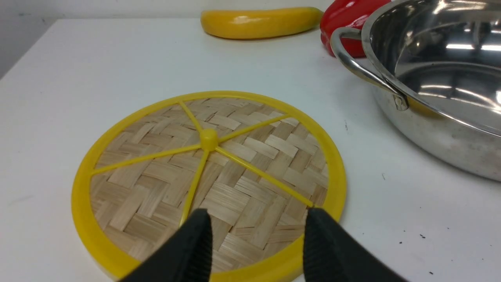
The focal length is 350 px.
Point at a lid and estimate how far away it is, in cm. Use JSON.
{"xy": [235, 168], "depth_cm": 27.4}
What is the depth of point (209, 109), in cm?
33.6
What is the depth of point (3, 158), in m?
0.32
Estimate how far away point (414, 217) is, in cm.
27.9
